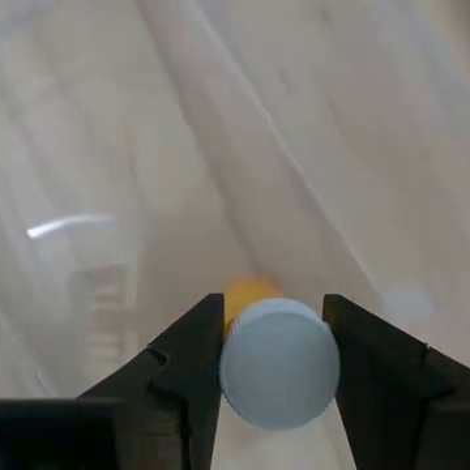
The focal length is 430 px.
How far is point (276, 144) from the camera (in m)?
0.160
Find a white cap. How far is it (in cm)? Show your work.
Position in the image: (281, 358)
Edges: (279, 299), (279, 430)
Span in pixels = 430 − 299 = 131 px
Actual span ≈ 2.7 cm
Depth = focal length × actual span / span in pixels = 430 × 2.7 / 131 = 8.9 cm
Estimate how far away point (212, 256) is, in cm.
15.7
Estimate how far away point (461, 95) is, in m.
0.167
